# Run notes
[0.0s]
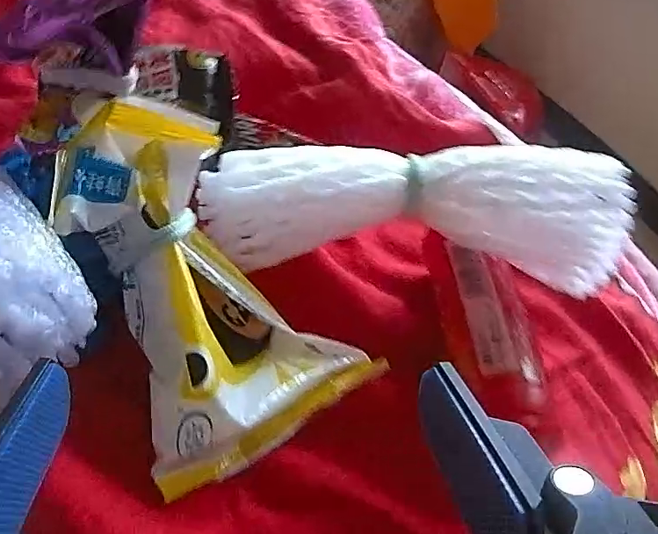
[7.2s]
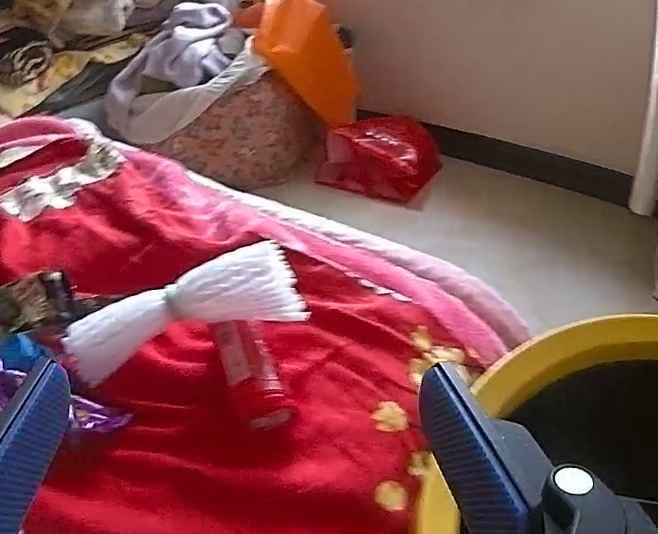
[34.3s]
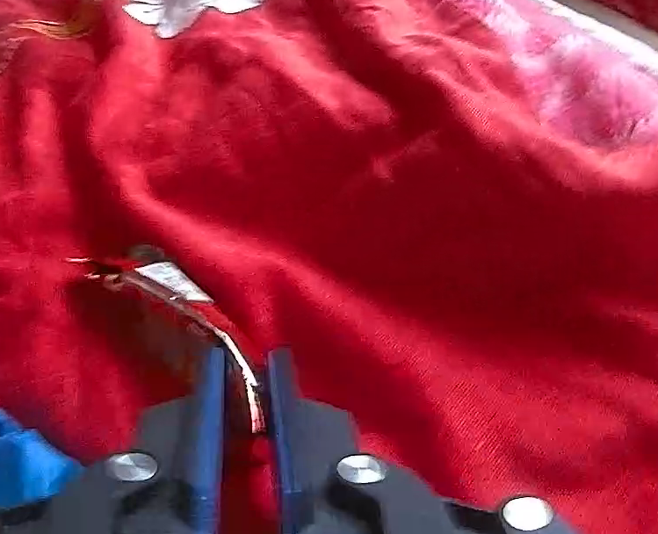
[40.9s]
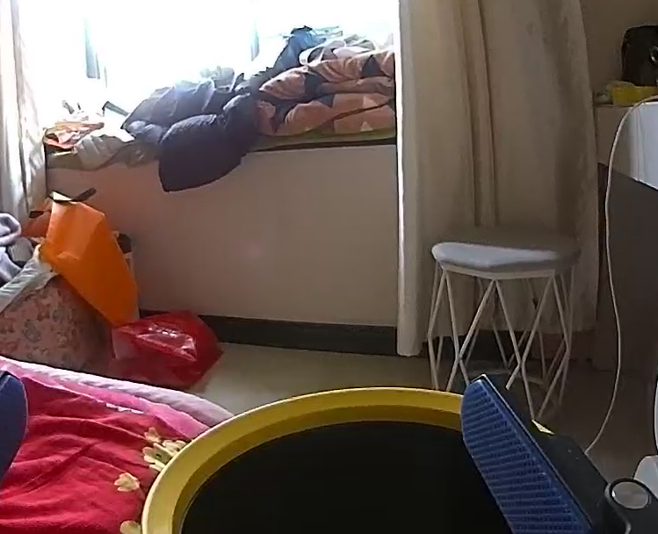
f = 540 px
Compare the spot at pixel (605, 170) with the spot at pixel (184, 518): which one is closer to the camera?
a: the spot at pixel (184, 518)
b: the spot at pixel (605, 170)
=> a
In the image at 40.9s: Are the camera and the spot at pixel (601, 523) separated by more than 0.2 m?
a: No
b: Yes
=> a
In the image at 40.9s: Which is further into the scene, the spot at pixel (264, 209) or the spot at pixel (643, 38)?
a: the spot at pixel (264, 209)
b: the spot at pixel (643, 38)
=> a
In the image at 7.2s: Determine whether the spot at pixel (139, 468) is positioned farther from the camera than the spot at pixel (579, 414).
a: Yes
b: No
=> b
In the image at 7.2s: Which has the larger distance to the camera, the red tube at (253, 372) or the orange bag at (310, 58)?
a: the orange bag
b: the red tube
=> a
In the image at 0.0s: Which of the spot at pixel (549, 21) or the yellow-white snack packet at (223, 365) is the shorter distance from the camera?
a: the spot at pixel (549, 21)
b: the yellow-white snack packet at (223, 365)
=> b
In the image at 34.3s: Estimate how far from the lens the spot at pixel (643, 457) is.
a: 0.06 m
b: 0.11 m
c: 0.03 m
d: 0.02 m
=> b
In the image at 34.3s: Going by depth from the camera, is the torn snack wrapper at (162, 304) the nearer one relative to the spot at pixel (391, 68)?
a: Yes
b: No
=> a
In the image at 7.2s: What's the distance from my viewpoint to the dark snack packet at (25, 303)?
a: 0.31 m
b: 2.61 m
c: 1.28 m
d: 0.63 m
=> a
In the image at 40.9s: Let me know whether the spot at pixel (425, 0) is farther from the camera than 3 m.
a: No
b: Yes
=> a
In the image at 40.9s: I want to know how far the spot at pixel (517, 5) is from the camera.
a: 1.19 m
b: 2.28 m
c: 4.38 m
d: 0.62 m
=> a
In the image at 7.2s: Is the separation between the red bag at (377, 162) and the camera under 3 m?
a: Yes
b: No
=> a
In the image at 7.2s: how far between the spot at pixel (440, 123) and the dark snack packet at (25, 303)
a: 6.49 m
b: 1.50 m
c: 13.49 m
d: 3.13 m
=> b
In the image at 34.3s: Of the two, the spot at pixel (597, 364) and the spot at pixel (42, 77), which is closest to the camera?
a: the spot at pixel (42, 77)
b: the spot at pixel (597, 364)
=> b
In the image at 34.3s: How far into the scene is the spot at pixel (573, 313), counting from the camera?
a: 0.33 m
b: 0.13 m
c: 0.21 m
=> b
